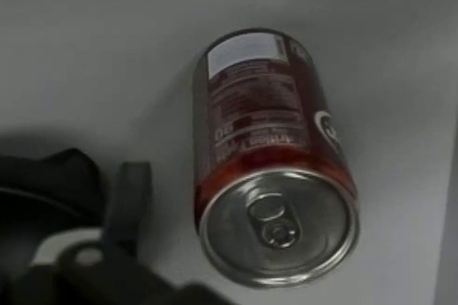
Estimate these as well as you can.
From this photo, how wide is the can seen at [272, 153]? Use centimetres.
5.3

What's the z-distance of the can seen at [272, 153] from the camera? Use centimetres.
22.3

